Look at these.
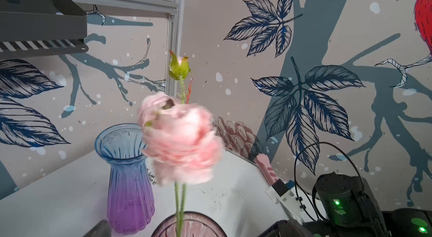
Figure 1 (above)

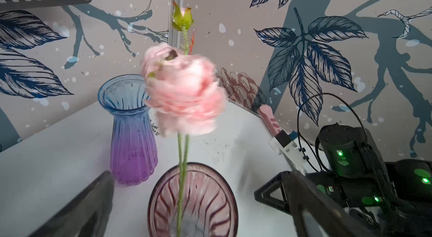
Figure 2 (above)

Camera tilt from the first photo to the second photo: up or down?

Down.

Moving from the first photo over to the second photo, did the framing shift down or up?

Down.

